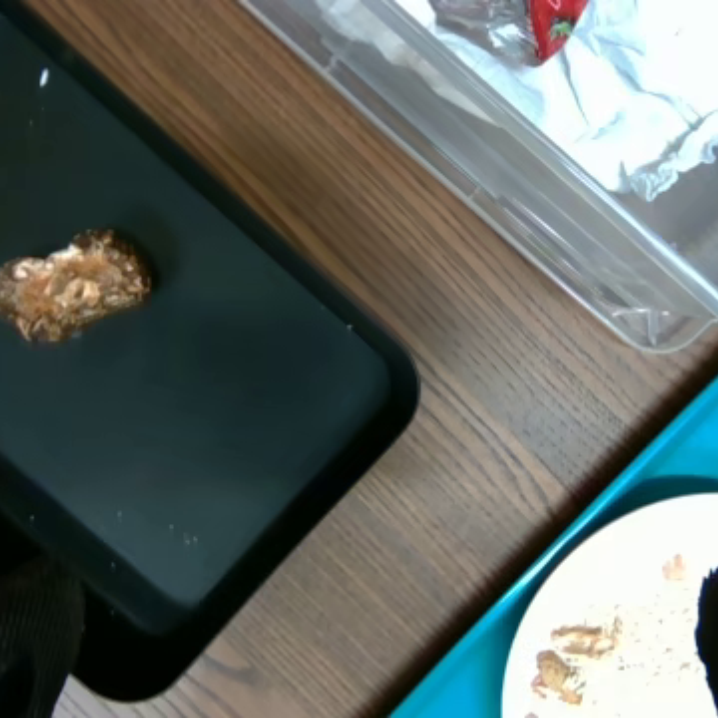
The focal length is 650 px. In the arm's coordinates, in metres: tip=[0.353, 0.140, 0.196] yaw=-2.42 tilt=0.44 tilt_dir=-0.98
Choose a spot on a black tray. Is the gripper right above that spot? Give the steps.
Black tray: pixel (144, 451)
Spot straight below the gripper: (364, 425)
Gap right in the image ≈ -0.101 m
Gap up in the image ≈ -0.014 m
Image right, in the arm's axes = (cos(yaw), sin(yaw)) = (cos(-2.42), sin(-2.42)) = (-0.751, -0.661)
Image up, in the arm's axes = (-sin(yaw), cos(yaw)) = (0.661, -0.751)
Move = gap right · image right + gap up · image up = -0.101 · (-0.751, -0.661) + (-0.014) · (0.661, -0.751) = (0.067, 0.077) m
Target = tip + move = (0.353, 0.140) + (0.067, 0.077) = (0.420, 0.217) m
Distance to move = √(0.067² + 0.077²) = 0.102 m
Lined up (within 0.02 m)? 0.102 ≥ 0.02, so no
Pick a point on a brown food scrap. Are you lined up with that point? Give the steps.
Brown food scrap: pixel (56, 292)
Spot straight below the gripper: (364, 425)
Gap right in the image ≈ -0.131 m
Gap up in the image ≈ 0.057 m
Image right, in the arm's axes = (cos(yaw), sin(yaw)) = (cos(-2.42), sin(-2.42)) = (-0.751, -0.661)
Image up, in the arm's axes = (-sin(yaw), cos(yaw)) = (0.661, -0.751)
Move = gap right · image right + gap up · image up = -0.131 · (-0.751, -0.661) + 0.057 · (0.661, -0.751) = (0.136, 0.044) m
Target = tip + move = (0.353, 0.140) + (0.136, 0.044) = (0.489, 0.184) m
Distance to move = √(0.136² + 0.044²) = 0.143 m
Lined up (within 0.02 m)? 0.143 ≥ 0.02, so no
